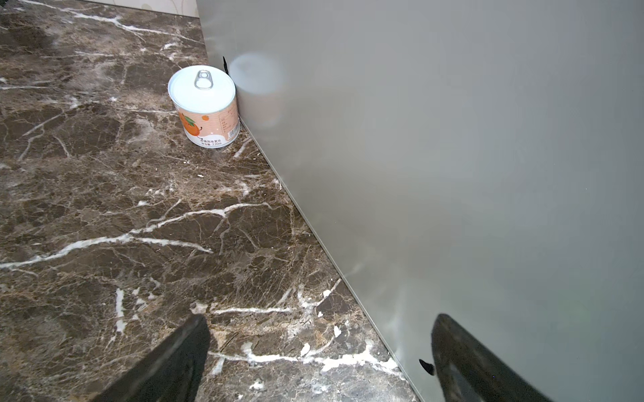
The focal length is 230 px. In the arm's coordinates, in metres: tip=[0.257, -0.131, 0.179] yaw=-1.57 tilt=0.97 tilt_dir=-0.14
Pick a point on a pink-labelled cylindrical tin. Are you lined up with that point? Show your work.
Pink-labelled cylindrical tin: at (200, 85)
Spot straight below the gripper: (282, 331)
Error right in the image ≈ -0.125 m
Error up in the image ≈ 0.250 m
Image right, in the arm's axes = (cos(yaw), sin(yaw)) = (cos(-1.57), sin(-1.57)) = (0.001, -1.000)
Image up, in the arm's axes = (-sin(yaw), cos(yaw)) = (1.000, 0.001)
Move = error right * image right + error up * image up = -0.125 * (0.001, -1.000) + 0.250 * (1.000, 0.001) = (0.250, 0.125) m
Goal = tip + move = (0.257, -0.131) + (0.250, 0.125) = (0.507, -0.006) m
Distance to move = sqrt(0.250^2 + 0.125^2) = 0.280 m
Lined up (within 0.02 m)? 0.280 >= 0.02, so no
